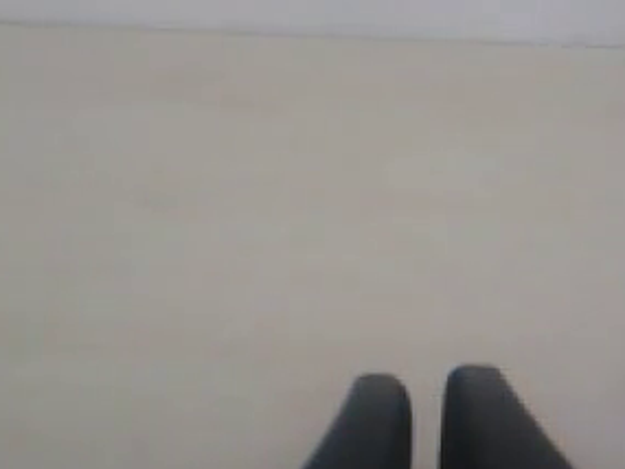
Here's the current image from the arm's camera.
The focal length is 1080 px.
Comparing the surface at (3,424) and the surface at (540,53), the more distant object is the surface at (540,53).
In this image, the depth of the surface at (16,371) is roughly 393 mm.
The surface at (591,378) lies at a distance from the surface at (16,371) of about 205 mm.
